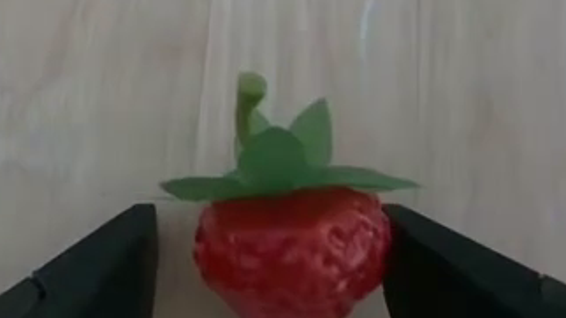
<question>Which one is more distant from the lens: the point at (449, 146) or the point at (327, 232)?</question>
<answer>The point at (449, 146)</answer>
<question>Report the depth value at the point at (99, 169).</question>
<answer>0.109 m</answer>
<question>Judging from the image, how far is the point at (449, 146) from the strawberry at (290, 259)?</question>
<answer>0.054 m</answer>
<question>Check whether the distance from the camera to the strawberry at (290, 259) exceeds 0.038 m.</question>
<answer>Yes</answer>
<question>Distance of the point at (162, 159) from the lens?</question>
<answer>0.111 m</answer>
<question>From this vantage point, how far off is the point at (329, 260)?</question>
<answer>0.085 m</answer>
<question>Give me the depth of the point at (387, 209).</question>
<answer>0.106 m</answer>
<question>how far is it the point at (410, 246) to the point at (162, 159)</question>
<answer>0.049 m</answer>
